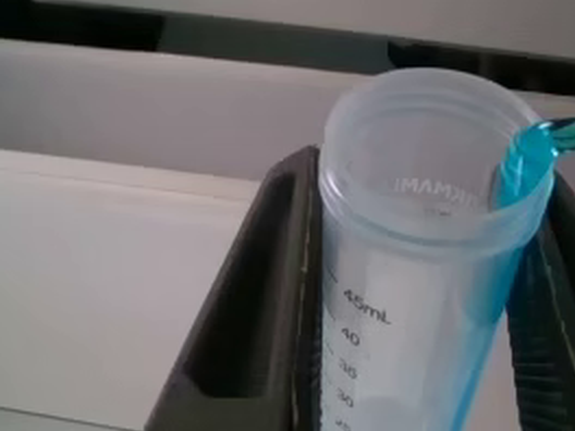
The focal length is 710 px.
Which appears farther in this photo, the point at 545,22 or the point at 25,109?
the point at 545,22

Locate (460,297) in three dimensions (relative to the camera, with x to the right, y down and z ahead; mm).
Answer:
(26, 12, 103)

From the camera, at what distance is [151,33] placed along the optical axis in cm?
172.0

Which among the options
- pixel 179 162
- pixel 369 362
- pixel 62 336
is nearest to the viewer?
pixel 369 362

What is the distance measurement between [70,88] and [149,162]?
182 millimetres

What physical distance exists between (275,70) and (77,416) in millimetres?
657

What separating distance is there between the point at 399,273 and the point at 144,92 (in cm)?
115.9

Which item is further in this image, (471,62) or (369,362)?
(471,62)

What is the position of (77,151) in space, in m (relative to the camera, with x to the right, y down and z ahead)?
(-0.373, -0.116, 1.291)

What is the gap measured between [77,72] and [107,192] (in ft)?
1.121

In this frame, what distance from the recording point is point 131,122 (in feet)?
4.071

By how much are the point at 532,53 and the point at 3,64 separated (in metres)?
1.043

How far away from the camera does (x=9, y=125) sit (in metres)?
1.299

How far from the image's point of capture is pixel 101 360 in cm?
112.2

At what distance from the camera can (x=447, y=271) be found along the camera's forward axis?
98 mm

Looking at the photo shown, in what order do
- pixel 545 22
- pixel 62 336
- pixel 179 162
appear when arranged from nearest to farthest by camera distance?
pixel 62 336
pixel 179 162
pixel 545 22

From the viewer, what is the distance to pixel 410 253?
9.7cm

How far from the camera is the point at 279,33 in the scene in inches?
63.15

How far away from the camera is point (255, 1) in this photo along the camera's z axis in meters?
1.578

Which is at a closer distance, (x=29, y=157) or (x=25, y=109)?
(x=29, y=157)

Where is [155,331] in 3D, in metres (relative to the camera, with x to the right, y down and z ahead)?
(-0.193, 0.173, 1.068)

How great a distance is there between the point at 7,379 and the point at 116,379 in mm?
201

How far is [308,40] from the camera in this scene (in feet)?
5.230
